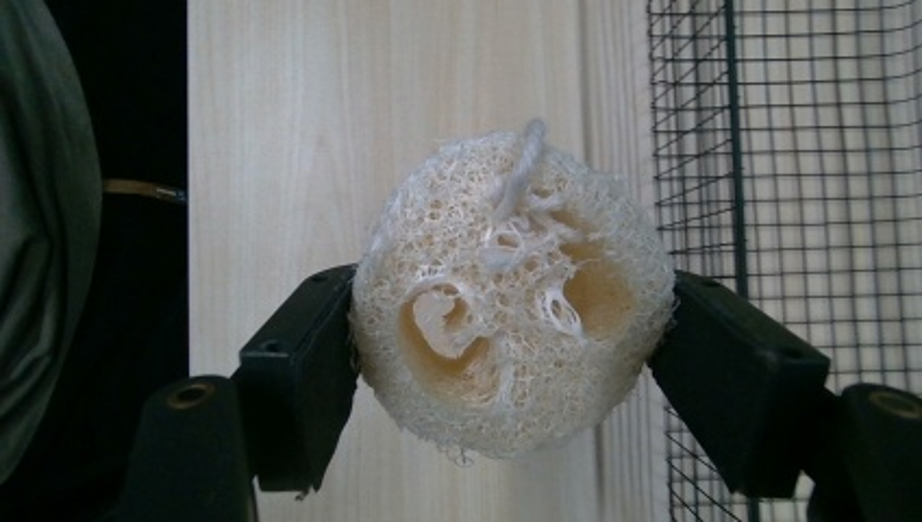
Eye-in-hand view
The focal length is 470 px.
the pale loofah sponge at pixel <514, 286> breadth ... 50mm
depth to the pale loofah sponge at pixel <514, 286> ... 71mm
